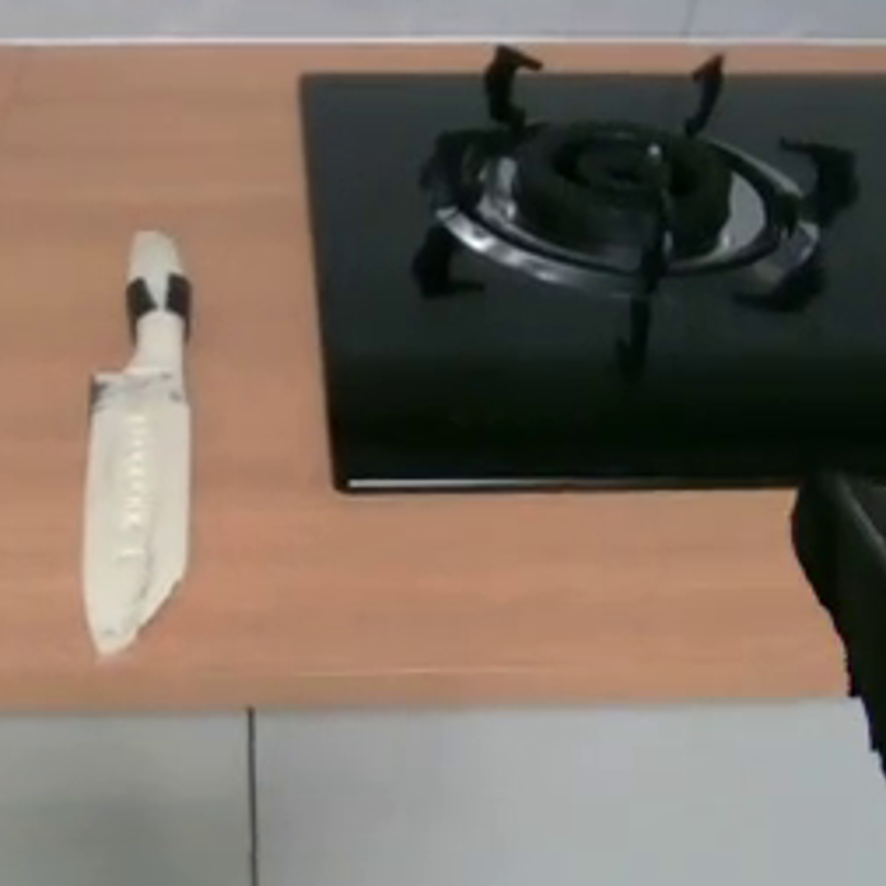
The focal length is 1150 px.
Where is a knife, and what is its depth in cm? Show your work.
Position in the image: (131, 460)
Edges: (89, 444), (190, 444)
Span in pixels = 190 − 89 = 101 px
True span ≈ 4.3 cm
Depth = focal length × true span / span in pixels = 1150 × 4.3 / 101 = 49.0 cm
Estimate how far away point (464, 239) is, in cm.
62.1
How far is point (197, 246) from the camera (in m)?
0.612
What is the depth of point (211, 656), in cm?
42.1
